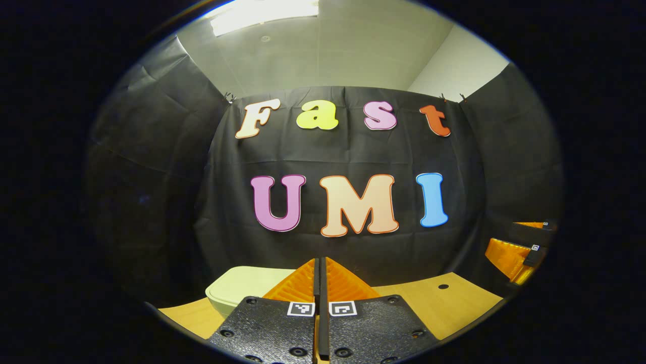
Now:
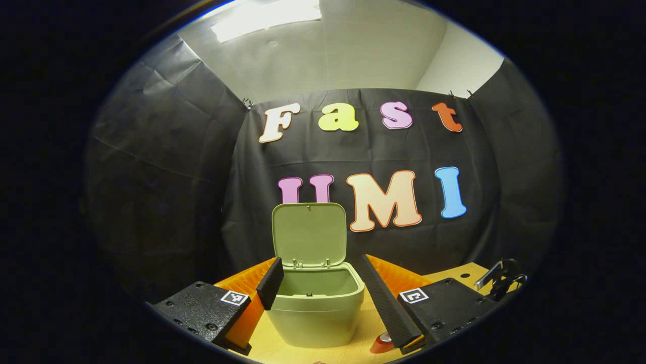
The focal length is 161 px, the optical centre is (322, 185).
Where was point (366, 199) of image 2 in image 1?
[339, 203]
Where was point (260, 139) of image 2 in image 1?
[237, 135]
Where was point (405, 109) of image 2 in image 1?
[389, 109]
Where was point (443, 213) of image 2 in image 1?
[422, 221]
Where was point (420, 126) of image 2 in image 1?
[404, 128]
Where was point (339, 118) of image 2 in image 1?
[318, 116]
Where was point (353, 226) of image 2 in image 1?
[324, 231]
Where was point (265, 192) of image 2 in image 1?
[238, 190]
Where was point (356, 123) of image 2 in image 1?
[336, 122]
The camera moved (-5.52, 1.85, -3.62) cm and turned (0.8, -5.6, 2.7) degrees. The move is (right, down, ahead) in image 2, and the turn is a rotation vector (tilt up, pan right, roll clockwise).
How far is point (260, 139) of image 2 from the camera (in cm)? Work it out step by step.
In image 1: (237, 135)
Lens distortion: too large to triangulate
Depth by eye ~ 89.1 cm
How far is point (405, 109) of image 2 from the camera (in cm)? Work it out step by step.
In image 1: (389, 109)
Lens distortion: too large to triangulate
Depth by eye ~ 77.3 cm
